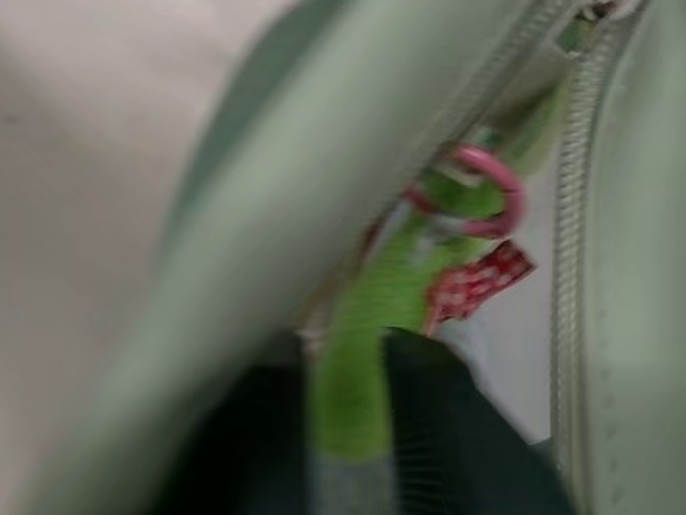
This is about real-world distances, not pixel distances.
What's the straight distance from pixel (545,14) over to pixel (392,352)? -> About 46 mm.
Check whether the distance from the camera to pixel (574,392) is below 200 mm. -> Yes.
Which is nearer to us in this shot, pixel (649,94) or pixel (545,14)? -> Pixel (545,14).
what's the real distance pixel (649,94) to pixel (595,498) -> About 63 mm.
